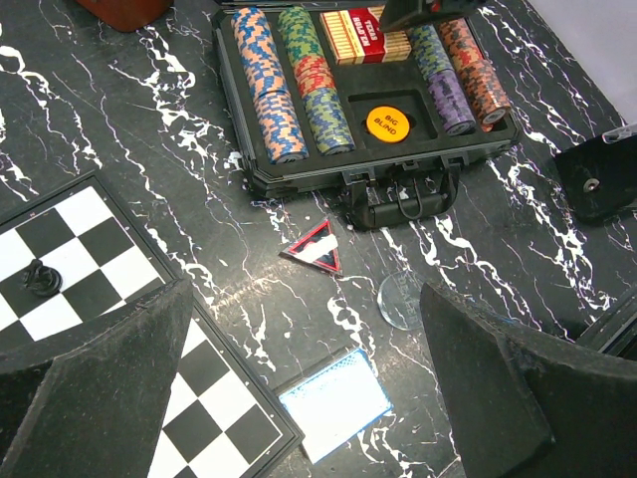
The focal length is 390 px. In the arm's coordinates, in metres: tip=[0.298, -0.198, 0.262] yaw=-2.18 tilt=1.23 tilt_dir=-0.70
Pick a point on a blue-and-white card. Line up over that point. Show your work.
Blue-and-white card: at (333, 401)
Going straight down, the gripper lands at: (244, 345)
Offset right in the image: about 0.082 m
Offset up in the image: about -0.050 m
Image right, in the arm's axes = (cos(yaw), sin(yaw)) = (cos(-2.18), sin(-2.18)) = (-0.572, -0.820)
Image up, in the arm's axes = (-sin(yaw), cos(yaw)) = (0.820, -0.572)
Move = offset right * image right + offset up * image up = 0.082 * (-0.572, -0.820) + (-0.050) * (0.820, -0.572) = (-0.088, -0.039) m
Target = tip + move = (0.298, -0.198) + (-0.088, -0.039) = (0.210, -0.237) m
Length of the move = sqrt((-0.088)^2 + (-0.039)^2) = 0.096 m
Lined up before the move (within 0.02 m)? 0.096 >= 0.02, so no
